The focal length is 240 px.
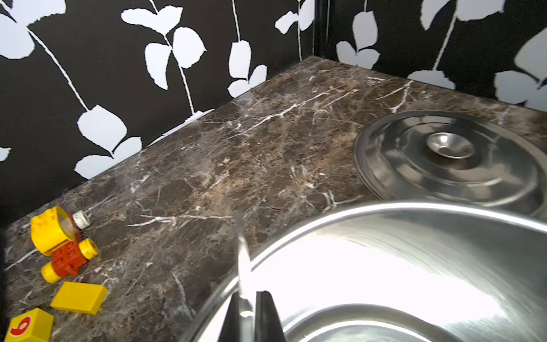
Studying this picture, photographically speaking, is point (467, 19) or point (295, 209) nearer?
point (295, 209)

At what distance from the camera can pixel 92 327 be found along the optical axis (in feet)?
0.87

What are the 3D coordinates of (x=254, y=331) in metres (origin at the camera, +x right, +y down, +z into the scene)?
(-0.006, 0.046, 0.075)

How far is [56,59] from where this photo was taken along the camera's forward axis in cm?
36.0

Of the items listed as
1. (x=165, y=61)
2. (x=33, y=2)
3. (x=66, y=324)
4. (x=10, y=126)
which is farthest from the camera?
(x=165, y=61)

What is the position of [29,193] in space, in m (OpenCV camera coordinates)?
(-0.434, 0.038, 0.392)

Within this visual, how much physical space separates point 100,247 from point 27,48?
1.004 feet

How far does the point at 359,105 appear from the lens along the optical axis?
1.748ft

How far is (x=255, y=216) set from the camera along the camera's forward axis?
0.36m

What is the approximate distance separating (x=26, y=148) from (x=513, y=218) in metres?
0.59

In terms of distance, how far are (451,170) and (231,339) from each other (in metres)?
0.40

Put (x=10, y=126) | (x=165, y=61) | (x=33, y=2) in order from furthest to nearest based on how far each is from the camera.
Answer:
(x=165, y=61)
(x=10, y=126)
(x=33, y=2)

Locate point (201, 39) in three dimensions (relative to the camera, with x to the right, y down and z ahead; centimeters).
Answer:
(-16.1, -27.4, 51.7)

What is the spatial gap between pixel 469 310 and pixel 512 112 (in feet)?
1.55

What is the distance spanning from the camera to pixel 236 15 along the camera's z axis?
0.55 m

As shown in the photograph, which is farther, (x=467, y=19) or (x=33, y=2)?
(x=467, y=19)

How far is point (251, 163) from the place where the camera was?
0.44 meters

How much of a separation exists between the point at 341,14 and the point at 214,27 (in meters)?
0.40

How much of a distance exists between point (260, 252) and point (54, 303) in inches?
12.13

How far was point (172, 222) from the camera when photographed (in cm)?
36.0

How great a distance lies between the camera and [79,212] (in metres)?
0.35

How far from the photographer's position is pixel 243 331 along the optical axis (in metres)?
0.07

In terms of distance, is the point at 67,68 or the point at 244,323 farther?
the point at 67,68
